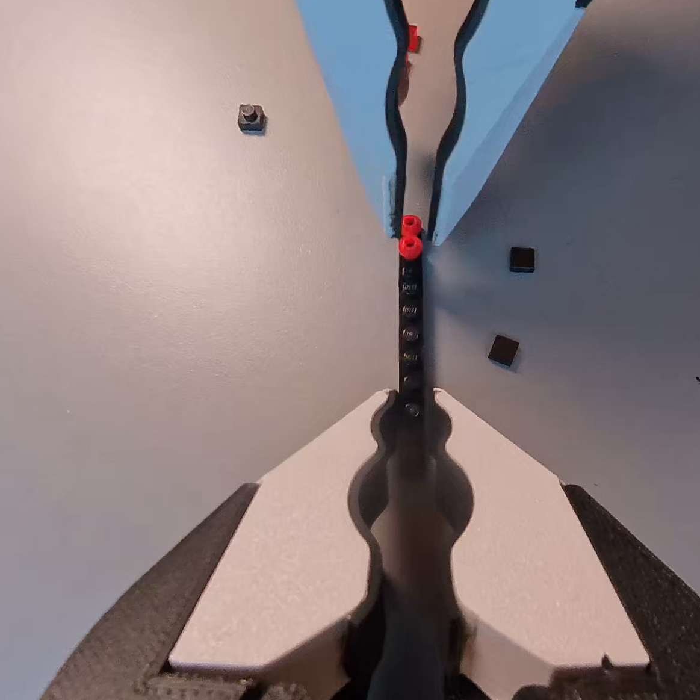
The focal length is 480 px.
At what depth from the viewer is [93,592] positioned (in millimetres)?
142

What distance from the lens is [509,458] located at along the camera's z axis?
0.318 ft

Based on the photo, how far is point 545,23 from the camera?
0.381 feet

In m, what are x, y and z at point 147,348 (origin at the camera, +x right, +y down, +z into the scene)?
(-0.064, 0.003, 0.172)

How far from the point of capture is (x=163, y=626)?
6.6 centimetres

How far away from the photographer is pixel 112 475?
155mm

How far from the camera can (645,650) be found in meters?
0.054

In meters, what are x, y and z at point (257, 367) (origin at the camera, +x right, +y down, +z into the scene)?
(-0.029, 0.008, 0.165)

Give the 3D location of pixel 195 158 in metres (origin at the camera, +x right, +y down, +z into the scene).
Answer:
(-0.053, -0.064, 0.200)

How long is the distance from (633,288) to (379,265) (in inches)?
3.43

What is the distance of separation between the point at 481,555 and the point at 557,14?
4.52 inches

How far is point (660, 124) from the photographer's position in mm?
185

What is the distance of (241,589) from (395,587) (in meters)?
0.075

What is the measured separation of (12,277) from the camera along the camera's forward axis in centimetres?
18.7

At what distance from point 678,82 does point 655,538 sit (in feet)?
0.565

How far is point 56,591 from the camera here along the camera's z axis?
143 millimetres
